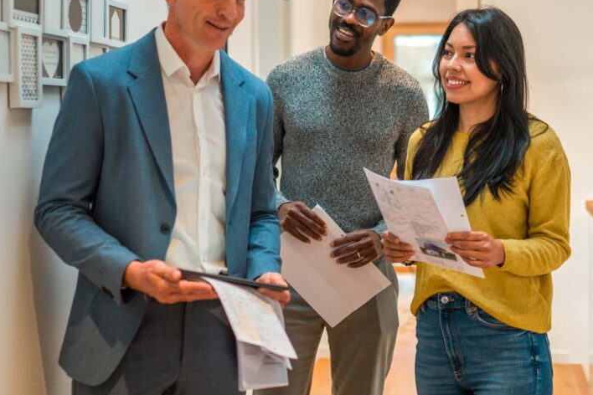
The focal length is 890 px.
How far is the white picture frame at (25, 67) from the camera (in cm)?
175.4
